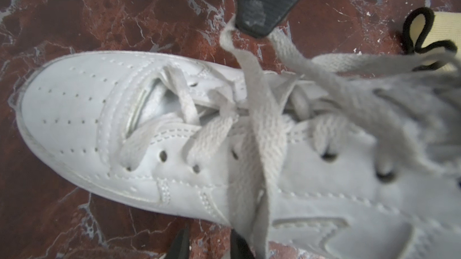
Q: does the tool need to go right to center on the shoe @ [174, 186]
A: No.
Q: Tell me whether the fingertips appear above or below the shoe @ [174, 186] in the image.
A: Below.
